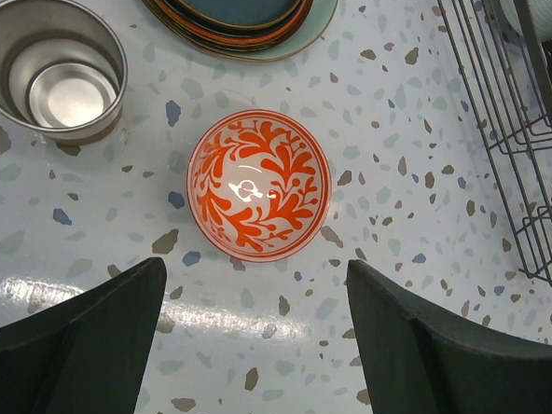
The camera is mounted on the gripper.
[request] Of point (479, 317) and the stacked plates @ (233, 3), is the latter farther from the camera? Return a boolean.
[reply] False
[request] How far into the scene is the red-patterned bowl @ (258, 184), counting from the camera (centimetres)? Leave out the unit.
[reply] 31.8
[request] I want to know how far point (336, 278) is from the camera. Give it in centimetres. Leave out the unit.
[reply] 36.3
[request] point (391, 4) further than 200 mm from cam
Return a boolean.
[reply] True
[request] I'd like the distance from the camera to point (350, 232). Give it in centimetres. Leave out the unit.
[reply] 36.8
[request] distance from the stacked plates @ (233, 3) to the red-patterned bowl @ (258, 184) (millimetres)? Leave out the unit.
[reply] 144
